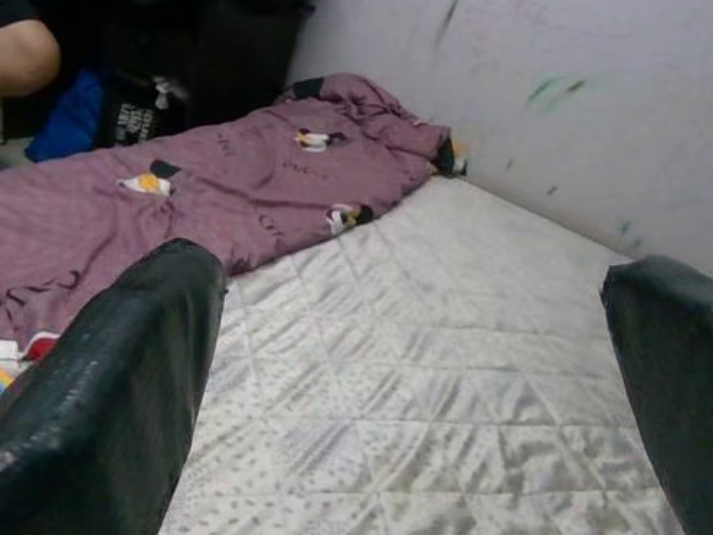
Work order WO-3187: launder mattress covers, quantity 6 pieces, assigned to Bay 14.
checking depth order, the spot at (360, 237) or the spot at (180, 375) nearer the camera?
the spot at (180, 375)
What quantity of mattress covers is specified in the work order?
The work order specifies a quantity of 6 pieces.
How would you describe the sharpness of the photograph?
The photograph is somewhat soft and grainy, with fine details appearing blurred.
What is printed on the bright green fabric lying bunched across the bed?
The bunched fabric is a dusty purple-pink rather than bright green, and it bears cartoon-like bird figures and dark lettering.
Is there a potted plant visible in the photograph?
No, there is no potted plant visible in the photograph.
